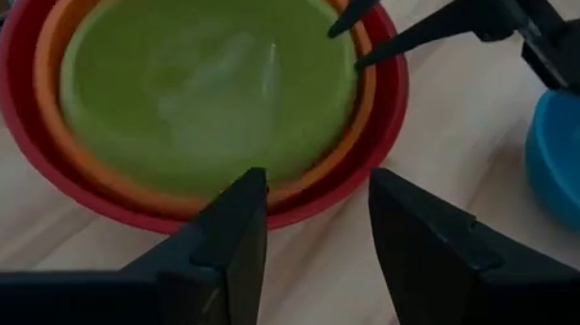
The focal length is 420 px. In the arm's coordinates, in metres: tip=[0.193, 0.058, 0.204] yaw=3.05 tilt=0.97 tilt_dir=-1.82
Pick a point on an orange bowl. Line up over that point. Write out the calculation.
Orange bowl: pixel (50, 35)
Spot straight below the gripper: (234, 320)
Error right in the image ~ -0.136 m
Error up in the image ~ 0.143 m
Image right, in the arm's axes = (cos(yaw), sin(yaw)) = (cos(3.05), sin(3.05)) = (-0.996, 0.091)
Image up, in the arm's axes = (-sin(yaw), cos(yaw)) = (-0.091, -0.996)
Move = error right * image right + error up * image up = -0.136 * (-0.996, 0.091) + 0.143 * (-0.091, -0.996) = (0.122, -0.155) m
Goal = tip + move = (0.193, 0.058) + (0.122, -0.155) = (0.315, -0.097) m
Length of the move = sqrt(0.122**2 + (-0.155)**2) = 0.197 m
Lined up to begin with (within 0.02 m)? 0.197 >= 0.02, so no
